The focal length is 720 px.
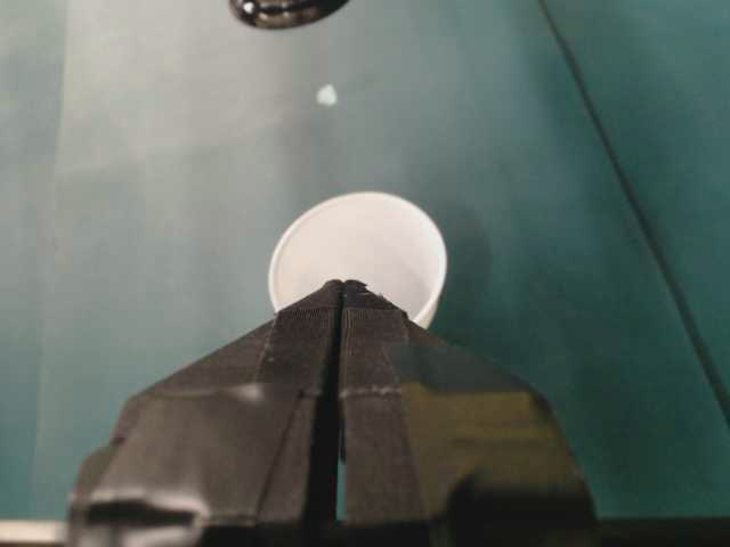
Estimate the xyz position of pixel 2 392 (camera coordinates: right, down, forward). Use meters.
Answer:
(-0.209, 0.048, 0.392)

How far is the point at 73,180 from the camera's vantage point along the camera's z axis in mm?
467

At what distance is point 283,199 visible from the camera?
42.9 centimetres

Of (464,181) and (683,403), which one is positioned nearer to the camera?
(683,403)

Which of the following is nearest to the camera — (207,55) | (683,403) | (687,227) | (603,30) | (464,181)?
(683,403)

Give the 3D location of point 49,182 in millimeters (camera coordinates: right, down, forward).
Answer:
(-219, -82, 470)

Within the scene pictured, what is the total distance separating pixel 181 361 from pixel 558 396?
0.644 feet

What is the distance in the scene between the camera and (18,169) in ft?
1.58

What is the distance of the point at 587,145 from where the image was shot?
413 millimetres

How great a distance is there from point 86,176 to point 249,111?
0.379 ft

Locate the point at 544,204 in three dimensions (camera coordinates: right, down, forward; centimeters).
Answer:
(9.2, -5.7, 39.7)

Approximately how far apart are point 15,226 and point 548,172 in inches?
13.17

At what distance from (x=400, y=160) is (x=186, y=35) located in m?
0.21

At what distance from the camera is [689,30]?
1.464 feet

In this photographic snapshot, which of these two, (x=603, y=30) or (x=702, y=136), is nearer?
(x=702, y=136)

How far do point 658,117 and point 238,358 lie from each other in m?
0.40

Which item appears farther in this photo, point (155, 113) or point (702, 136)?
point (155, 113)

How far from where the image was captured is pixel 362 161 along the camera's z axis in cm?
43.4

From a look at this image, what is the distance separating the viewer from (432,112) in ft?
1.46

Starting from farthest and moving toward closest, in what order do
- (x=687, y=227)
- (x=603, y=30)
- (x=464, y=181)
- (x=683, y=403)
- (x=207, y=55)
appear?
(x=207, y=55) → (x=603, y=30) → (x=464, y=181) → (x=687, y=227) → (x=683, y=403)

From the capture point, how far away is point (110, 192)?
1.497 ft

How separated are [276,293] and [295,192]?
0.13m

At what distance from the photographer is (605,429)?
0.33 m
